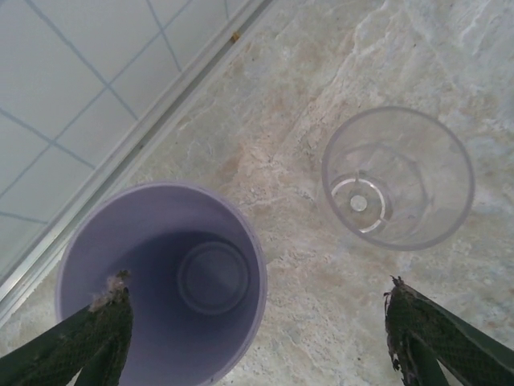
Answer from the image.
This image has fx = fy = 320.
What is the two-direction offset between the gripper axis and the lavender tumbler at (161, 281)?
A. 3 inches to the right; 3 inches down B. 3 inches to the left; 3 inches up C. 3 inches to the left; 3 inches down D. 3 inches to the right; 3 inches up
C. 3 inches to the left; 3 inches down
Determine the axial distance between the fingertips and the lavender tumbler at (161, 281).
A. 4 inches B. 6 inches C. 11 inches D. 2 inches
A. 4 inches
